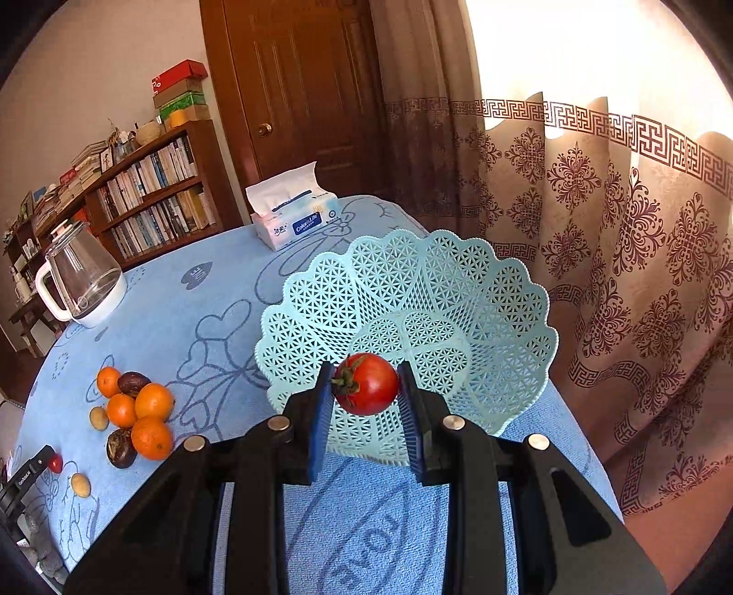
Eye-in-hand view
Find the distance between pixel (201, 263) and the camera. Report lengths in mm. Pixel (201, 263) sits about 438 millimeters away.
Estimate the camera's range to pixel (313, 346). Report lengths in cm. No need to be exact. Close to 23 centimeters.
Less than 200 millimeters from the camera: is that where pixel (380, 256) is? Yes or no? No.
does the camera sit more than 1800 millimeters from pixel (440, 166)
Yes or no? No.
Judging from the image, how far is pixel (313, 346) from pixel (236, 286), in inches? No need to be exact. Approximately 7 inches.
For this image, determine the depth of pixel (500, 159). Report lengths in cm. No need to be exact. The depth is 59 centimeters.
